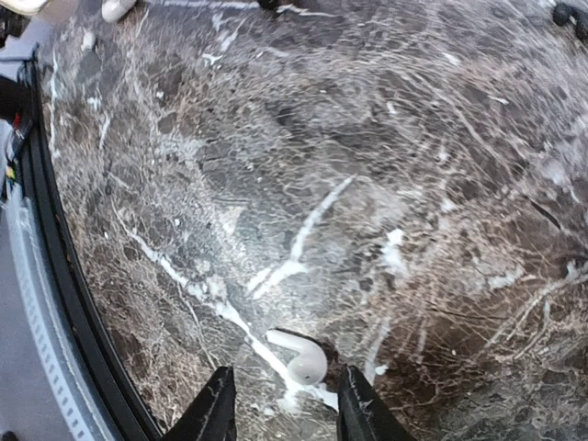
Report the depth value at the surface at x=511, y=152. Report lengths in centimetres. approximately 10.5 cm
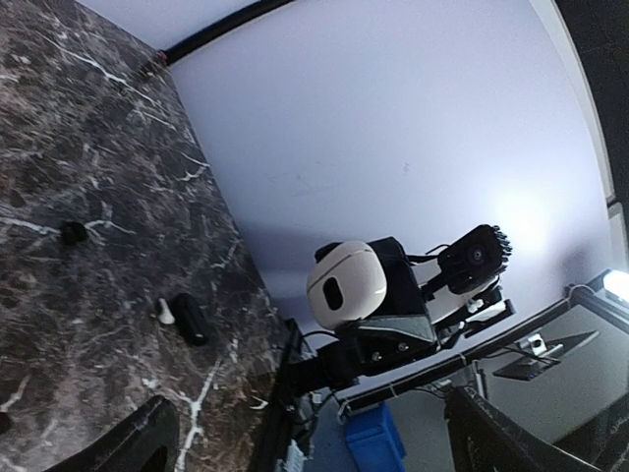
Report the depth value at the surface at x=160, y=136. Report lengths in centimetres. approximately 51.4 cm
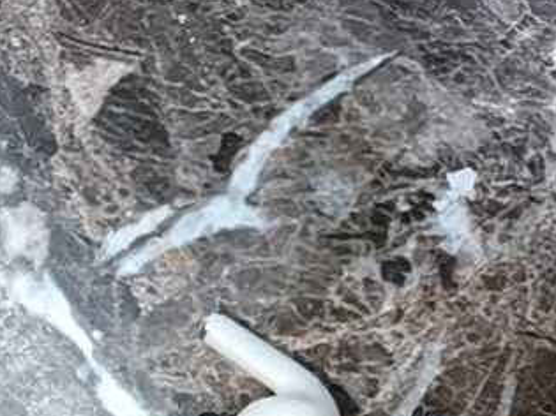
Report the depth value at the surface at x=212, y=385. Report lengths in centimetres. approximately 10.7 cm
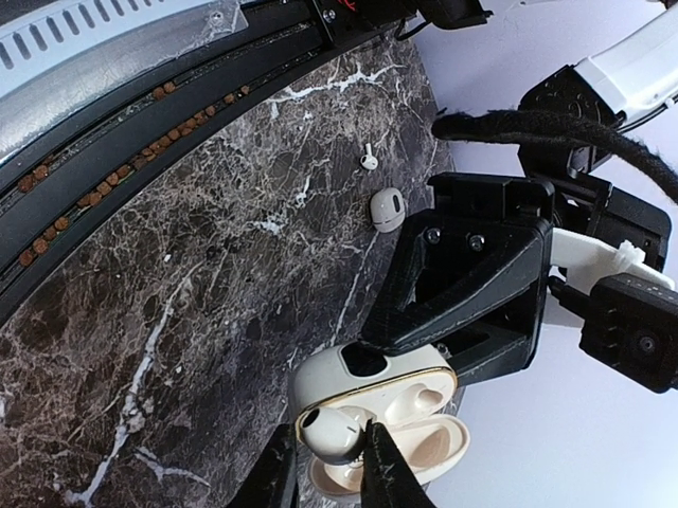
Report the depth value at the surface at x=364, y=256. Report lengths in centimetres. approximately 38.1 cm
